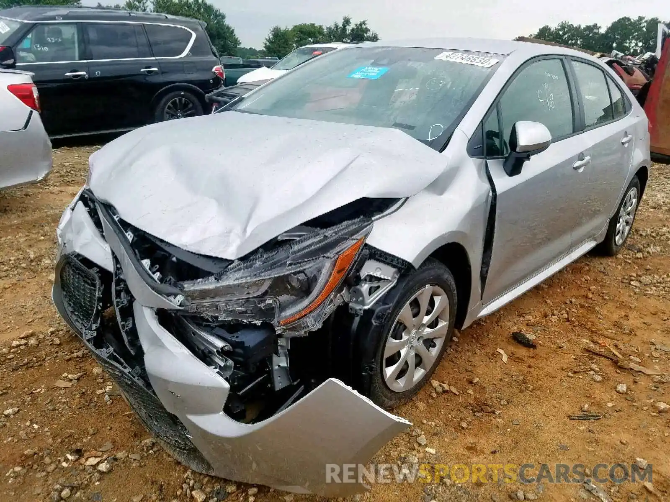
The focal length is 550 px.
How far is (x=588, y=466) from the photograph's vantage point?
7.57 feet

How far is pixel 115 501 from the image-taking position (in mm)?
2029

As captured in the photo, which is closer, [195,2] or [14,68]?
[14,68]

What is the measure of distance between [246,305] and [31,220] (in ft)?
12.5

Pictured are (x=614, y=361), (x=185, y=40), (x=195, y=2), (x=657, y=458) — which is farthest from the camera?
(x=195, y=2)

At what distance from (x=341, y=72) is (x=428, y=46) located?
1.68 ft

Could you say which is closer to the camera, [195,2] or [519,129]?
[519,129]

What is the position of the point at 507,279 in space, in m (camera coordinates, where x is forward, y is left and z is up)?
(2.97, -0.93, -0.15)

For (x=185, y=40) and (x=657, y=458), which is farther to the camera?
(x=185, y=40)

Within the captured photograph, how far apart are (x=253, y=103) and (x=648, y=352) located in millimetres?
2732

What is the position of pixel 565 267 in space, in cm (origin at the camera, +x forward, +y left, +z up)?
(405, -169, -12)

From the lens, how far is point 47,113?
23.5 feet

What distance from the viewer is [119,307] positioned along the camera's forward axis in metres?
2.04

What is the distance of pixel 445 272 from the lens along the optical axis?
2.43 m

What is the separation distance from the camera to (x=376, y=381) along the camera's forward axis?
2.20 m

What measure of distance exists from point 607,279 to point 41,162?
468cm

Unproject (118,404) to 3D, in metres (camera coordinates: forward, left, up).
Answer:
(2.51, 0.98, -0.70)

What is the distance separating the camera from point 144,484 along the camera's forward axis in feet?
6.89

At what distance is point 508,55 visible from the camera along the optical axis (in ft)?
9.72

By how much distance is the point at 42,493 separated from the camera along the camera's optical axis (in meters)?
2.05

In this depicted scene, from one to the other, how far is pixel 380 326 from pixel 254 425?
0.62 metres

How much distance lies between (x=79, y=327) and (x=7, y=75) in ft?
10.8

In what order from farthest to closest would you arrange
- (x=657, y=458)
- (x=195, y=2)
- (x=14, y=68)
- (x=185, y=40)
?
1. (x=195, y=2)
2. (x=185, y=40)
3. (x=14, y=68)
4. (x=657, y=458)
